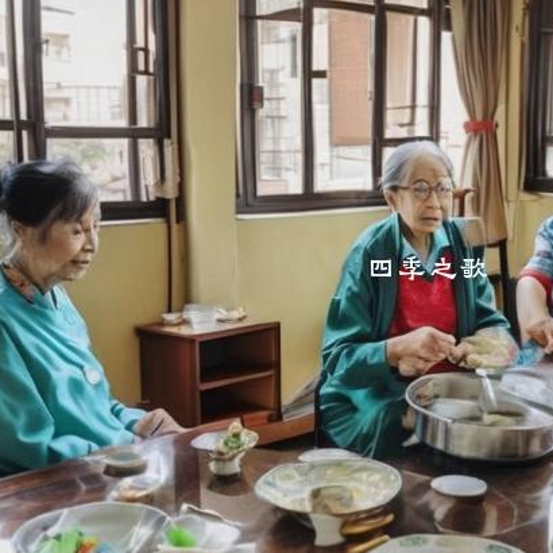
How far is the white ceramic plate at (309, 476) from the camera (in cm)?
145.1
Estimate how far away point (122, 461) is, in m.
1.586
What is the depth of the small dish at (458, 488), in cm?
146.1
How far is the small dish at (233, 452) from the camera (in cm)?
156.2
